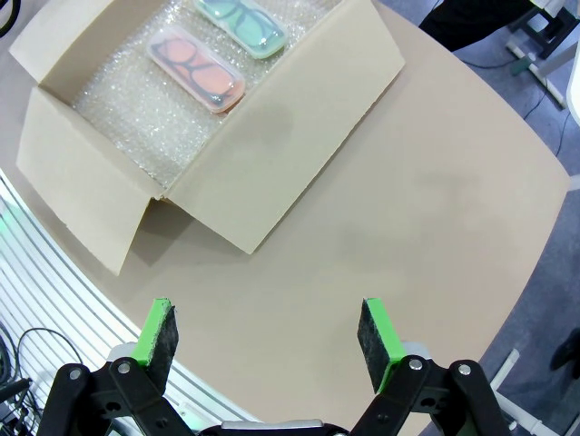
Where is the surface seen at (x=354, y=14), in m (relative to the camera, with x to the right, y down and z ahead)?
(0.077, -0.244, 0.336)

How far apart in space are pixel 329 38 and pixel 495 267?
37.6cm

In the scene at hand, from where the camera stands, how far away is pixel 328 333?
0.394 metres

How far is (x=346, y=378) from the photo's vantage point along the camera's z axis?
391 millimetres

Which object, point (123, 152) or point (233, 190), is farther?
point (123, 152)

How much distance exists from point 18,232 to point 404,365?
0.556 meters

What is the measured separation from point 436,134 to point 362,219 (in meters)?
0.162

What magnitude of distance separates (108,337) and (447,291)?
468 millimetres

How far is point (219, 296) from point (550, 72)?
1.950 m

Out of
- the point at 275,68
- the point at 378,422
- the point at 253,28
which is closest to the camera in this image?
the point at 378,422

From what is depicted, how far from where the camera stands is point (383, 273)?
0.401 metres

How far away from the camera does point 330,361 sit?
39.2cm

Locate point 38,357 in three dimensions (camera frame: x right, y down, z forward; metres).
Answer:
(-0.400, 0.218, 0.377)

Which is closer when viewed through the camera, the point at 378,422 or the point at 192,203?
the point at 378,422

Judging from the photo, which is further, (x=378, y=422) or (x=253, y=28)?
(x=253, y=28)

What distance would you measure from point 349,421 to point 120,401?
0.401 meters

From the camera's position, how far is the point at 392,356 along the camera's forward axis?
98 millimetres

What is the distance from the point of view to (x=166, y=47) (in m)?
0.410

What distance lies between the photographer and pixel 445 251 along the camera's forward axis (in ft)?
1.326

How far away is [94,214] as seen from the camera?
1.058 ft

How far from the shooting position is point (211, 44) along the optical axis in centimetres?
41.1

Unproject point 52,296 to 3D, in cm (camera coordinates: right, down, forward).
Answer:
(-35.2, 11.4, 38.7)

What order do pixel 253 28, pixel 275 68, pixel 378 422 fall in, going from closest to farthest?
pixel 378 422
pixel 275 68
pixel 253 28
